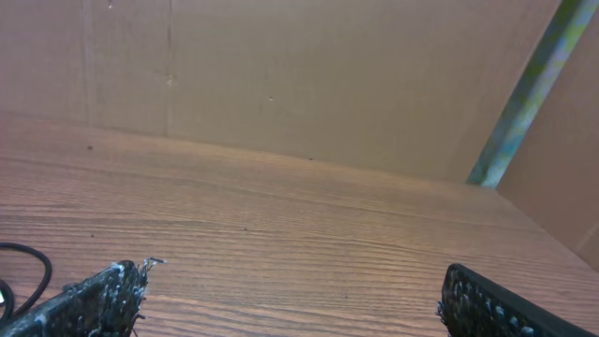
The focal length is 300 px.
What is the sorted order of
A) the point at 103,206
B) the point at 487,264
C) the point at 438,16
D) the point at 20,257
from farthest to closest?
the point at 438,16
the point at 487,264
the point at 103,206
the point at 20,257

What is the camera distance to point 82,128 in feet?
1.868

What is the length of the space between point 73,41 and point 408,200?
0.666 metres

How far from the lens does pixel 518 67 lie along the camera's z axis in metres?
0.589

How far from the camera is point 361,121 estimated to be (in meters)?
0.621

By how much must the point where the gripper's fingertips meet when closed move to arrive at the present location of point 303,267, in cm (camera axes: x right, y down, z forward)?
(0.8, 8.4, 26.4)

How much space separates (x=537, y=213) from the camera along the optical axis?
23.16 inches

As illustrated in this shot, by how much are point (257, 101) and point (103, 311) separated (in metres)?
0.542

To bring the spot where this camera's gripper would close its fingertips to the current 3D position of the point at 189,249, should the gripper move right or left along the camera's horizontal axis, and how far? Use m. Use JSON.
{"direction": "left", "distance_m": 0.123}

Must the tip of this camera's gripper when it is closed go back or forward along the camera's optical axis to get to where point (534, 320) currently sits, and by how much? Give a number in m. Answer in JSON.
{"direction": "back", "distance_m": 0.034}

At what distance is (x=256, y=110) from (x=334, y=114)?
0.155m

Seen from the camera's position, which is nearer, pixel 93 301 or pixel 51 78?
pixel 93 301

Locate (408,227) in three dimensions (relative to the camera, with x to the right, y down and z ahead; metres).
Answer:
(0.178, 0.096, 0.484)

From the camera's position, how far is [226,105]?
1.945 ft

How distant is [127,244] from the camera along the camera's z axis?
33.6 cm

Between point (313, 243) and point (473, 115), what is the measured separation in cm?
46.4

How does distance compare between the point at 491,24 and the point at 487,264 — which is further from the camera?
the point at 491,24

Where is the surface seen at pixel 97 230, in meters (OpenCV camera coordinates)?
(-0.229, 0.073, 0.346)

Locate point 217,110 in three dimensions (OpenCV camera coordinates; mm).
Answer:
(-156, -110, 596)

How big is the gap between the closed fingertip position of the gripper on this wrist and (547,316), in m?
0.061

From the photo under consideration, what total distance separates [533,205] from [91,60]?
89.0cm

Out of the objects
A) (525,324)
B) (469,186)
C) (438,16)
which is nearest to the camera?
(525,324)

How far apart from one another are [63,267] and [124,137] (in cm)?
33.1

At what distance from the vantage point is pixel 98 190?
0.414 metres

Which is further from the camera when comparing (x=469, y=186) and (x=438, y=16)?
(x=469, y=186)

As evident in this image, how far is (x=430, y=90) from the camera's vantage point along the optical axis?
0.601 m

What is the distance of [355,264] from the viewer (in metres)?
0.382
